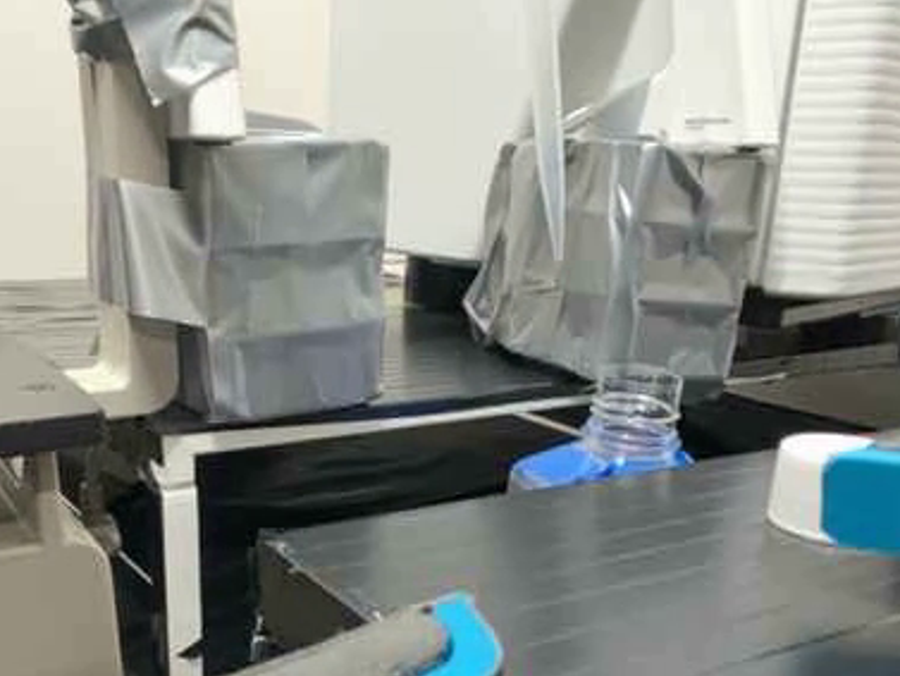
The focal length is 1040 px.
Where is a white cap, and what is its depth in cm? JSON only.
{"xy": [796, 507], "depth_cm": 32.5}
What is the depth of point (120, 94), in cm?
38.6
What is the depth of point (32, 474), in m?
0.387
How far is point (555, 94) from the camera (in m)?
0.445
